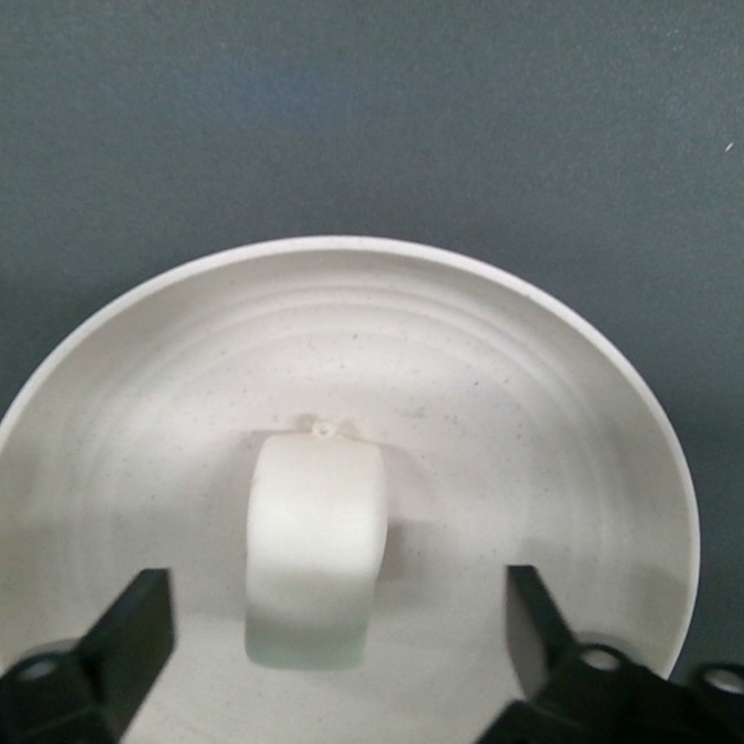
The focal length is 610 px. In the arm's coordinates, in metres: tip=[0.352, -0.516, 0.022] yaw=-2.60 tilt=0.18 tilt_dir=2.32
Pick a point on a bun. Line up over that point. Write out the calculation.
Bun: pixel (320, 540)
Where the gripper would land: (341, 609)
Gap right in the picture ≈ -0.005 m
Gap up in the picture ≈ 0.025 m
Picture right, in the arm's axes = (cos(yaw), sin(yaw)) = (cos(-2.60), sin(-2.60)) = (-0.857, -0.516)
Picture up, in the arm's axes = (-sin(yaw), cos(yaw)) = (0.516, -0.857)
Move = gap right × picture right + gap up × picture up = -0.005 × (-0.857, -0.516) + 0.025 × (0.516, -0.857) = (0.017, -0.019) m
New position = tip + move = (0.352, -0.516) + (0.017, -0.019) = (0.369, -0.535) m
Length of the move = √(0.017² + (-0.019)²) = 0.025 m
Already lined up (within 0.02 m)? 0.025 ≥ 0.02, so no
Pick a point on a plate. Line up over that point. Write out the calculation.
Plate: pixel (111, 336)
Where the gripper would land: (341, 609)
Gap right in the picture ≈ -0.057 m
Gap up in the picture ≈ 0.075 m
Picture right, in the arm's axes = (cos(yaw), sin(yaw)) = (cos(-2.60), sin(-2.60)) = (-0.857, -0.516)
Picture up, in the arm's axes = (-sin(yaw), cos(yaw)) = (0.516, -0.857)
Move = gap right × picture right + gap up × picture up = -0.057 × (-0.857, -0.516) + 0.075 × (0.516, -0.857) = (0.088, -0.035) m
New position = tip + move = (0.352, -0.516) + (0.088, -0.035) = (0.440, -0.551) m
Length of the move = √(0.088² + (-0.035)²) = 0.095 m
Already lined up (within 0.02 m)? 0.095 ≥ 0.02, so no
